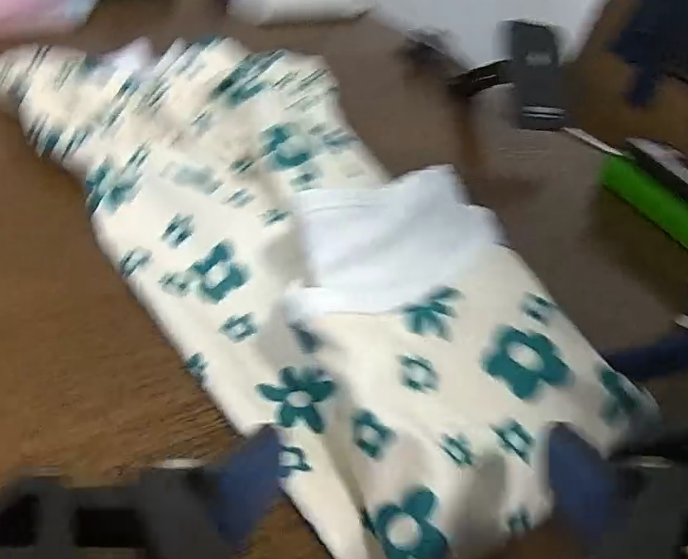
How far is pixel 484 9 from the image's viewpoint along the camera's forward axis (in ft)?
3.406

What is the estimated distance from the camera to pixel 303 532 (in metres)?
0.186

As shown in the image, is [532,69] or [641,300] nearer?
[641,300]

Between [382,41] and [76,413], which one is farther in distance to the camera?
[382,41]

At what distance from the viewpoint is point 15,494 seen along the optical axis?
0.269ft

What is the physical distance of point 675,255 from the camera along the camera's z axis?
39.7cm

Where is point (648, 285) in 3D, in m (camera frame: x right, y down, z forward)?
(0.189, 0.004, 0.355)

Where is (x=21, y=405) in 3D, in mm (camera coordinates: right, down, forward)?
(-117, 44, 198)

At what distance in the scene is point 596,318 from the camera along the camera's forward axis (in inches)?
12.37

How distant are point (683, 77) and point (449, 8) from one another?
0.415 metres

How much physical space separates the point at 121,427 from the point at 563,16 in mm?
1235

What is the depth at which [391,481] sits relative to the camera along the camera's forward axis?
0.180 metres

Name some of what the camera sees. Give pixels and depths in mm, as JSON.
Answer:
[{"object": "cardboard box", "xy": [682, 73], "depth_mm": 838}]

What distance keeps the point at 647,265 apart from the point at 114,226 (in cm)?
32.1

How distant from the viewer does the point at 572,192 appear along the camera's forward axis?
0.437 metres

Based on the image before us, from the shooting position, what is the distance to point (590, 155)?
0.508 meters

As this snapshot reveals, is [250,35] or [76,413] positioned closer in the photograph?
[76,413]

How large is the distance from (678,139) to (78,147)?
876mm
